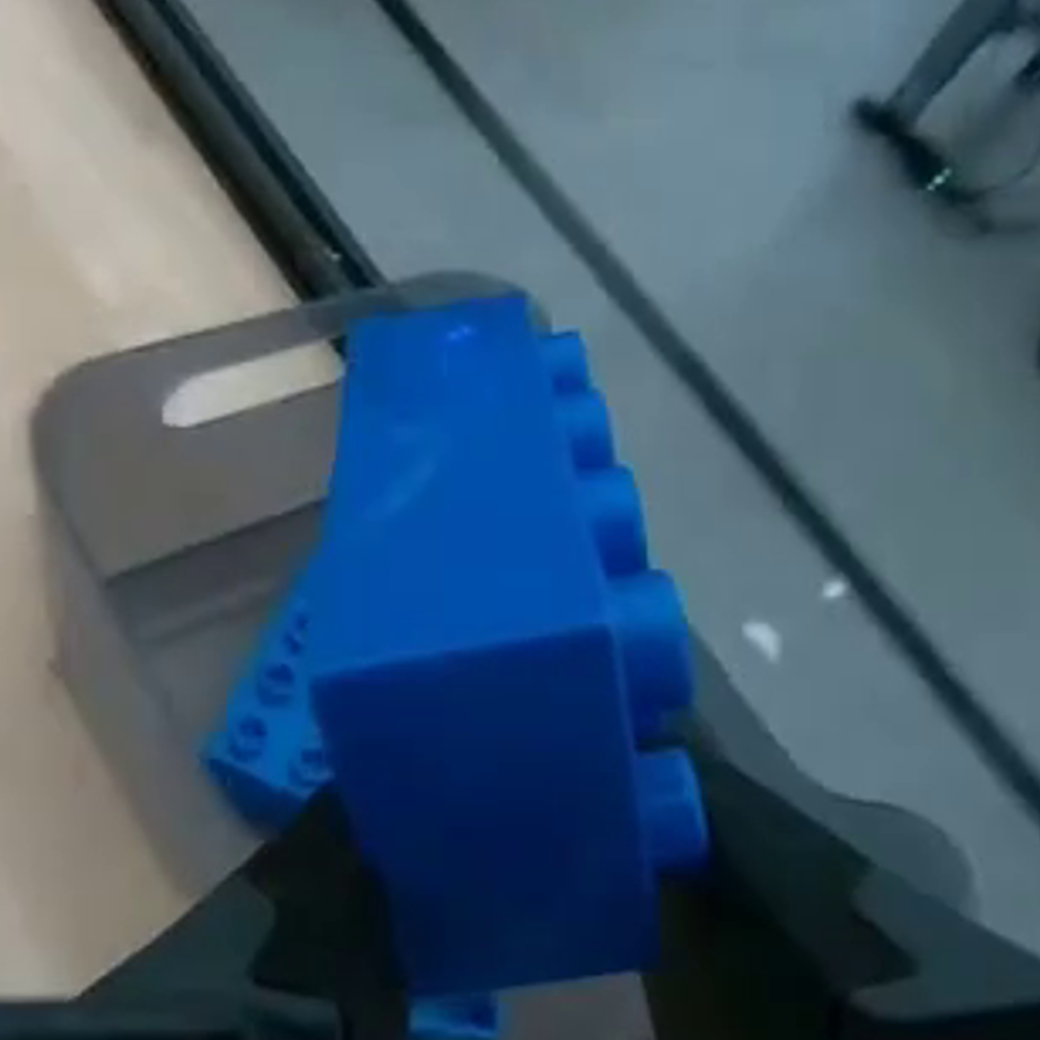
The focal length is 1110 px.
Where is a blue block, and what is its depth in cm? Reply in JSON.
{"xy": [499, 638], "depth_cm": 6.9}
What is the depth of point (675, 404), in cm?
166.7
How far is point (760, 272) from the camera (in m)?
1.900
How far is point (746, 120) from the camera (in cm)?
215.1
